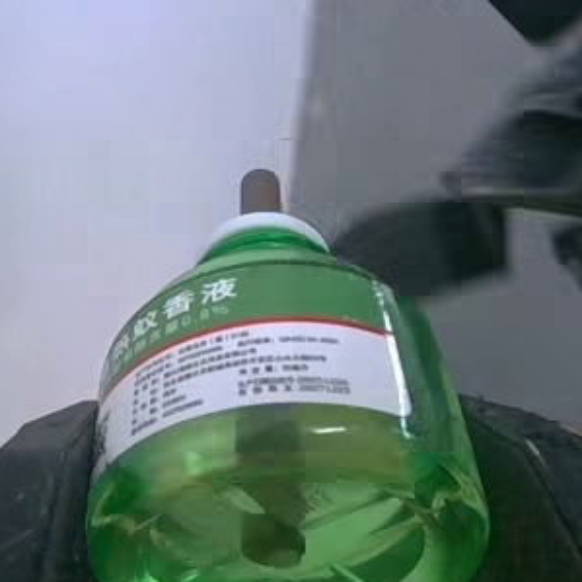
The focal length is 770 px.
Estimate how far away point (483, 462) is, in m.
0.081
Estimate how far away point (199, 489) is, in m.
0.072
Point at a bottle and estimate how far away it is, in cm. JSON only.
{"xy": [283, 456], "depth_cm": 6.9}
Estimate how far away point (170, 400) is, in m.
0.075
